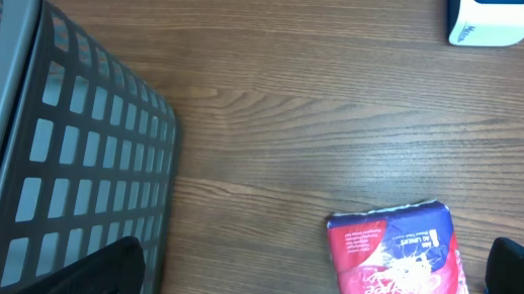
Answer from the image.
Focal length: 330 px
The arm's lateral step to align the jaws with the packet at pixel x=395, y=252 is 90 millimeters to the right.
The approach-axis offset between the TCP and the packet at pixel x=395, y=252 is 186 millimeters.
